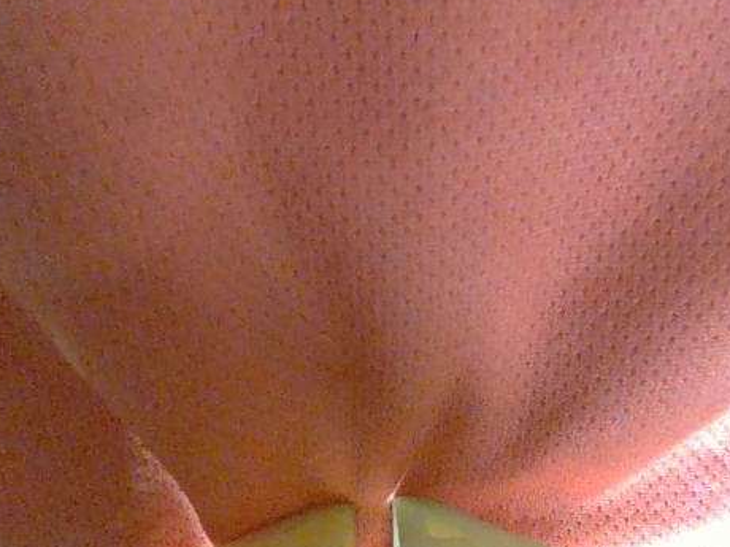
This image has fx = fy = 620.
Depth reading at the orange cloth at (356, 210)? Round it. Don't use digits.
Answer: Seven centimetres.
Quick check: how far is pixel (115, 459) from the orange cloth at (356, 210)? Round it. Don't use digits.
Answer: Five centimetres.
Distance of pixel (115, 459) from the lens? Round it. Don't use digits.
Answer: Eight centimetres.
